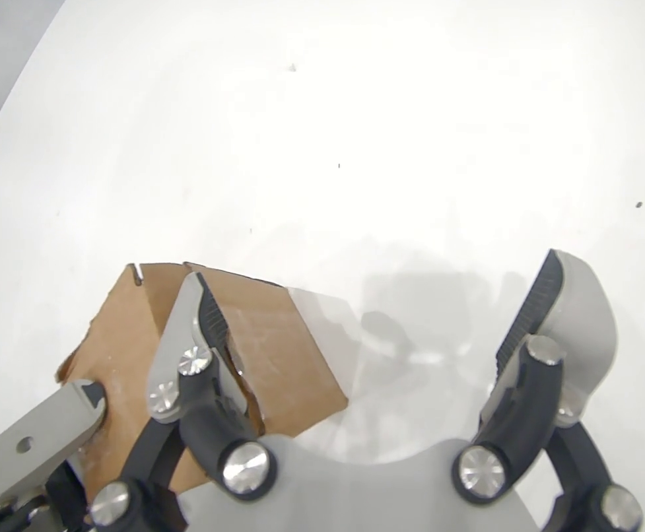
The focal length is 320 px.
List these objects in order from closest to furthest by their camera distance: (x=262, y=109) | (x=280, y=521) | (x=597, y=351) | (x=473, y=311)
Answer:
(x=280, y=521), (x=597, y=351), (x=473, y=311), (x=262, y=109)

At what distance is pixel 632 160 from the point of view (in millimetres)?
141

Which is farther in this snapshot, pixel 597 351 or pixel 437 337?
pixel 437 337

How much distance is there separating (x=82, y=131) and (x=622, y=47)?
482 millimetres

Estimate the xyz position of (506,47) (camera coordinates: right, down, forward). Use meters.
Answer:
(0.117, -0.139, 0.182)

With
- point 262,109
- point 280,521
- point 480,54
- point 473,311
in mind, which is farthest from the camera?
point 262,109

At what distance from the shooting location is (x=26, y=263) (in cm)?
34.2

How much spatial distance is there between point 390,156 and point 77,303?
290 mm

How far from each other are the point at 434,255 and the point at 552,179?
7.4 cm

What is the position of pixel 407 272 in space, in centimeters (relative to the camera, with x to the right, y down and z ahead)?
(5.0, 0.4, 17.7)

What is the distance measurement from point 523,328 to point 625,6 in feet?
0.74

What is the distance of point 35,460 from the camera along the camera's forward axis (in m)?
0.12

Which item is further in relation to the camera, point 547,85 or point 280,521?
point 547,85

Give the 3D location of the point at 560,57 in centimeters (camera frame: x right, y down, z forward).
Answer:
(14.2, -12.5, 16.6)

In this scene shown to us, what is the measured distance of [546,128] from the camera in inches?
6.37

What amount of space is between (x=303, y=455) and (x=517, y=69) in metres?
0.23

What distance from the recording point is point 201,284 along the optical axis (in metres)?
0.11

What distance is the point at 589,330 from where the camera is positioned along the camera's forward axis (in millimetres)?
74

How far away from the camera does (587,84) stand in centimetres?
15.7

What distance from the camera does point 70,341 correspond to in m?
0.28

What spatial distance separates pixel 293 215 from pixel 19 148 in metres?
0.44

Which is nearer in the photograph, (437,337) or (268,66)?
(437,337)

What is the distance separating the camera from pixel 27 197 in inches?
14.75
